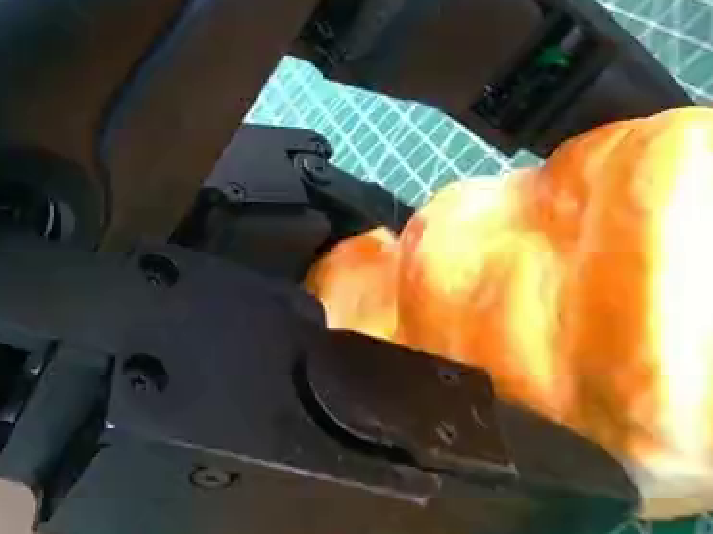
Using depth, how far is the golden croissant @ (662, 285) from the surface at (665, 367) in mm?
As the crow flies, the golden croissant @ (662, 285) to the surface at (665, 367) is 10 mm.
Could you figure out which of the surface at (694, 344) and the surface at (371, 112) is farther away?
Of the pair the surface at (694, 344) and the surface at (371, 112), the one farther out is the surface at (371, 112).
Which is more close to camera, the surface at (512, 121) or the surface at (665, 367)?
Between the surface at (512, 121) and the surface at (665, 367), the one that comes first in depth is the surface at (665, 367).
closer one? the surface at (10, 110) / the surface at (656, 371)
Checking the surface at (10, 110) against the surface at (656, 371), the one with less depth is the surface at (10, 110).
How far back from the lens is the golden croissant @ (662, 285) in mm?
The camera sees the golden croissant @ (662, 285) at a depth of 91 mm.
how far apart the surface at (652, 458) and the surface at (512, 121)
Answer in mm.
Measured in 3D, the distance from the surface at (652, 458) to the surface at (512, 121) is 54 mm.
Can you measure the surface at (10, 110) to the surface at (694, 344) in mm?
The straight-line distance between the surface at (10, 110) and the surface at (694, 344) is 77 mm.
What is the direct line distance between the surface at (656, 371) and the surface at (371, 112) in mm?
The segment joining the surface at (656, 371) and the surface at (371, 112) has a length of 182 mm.
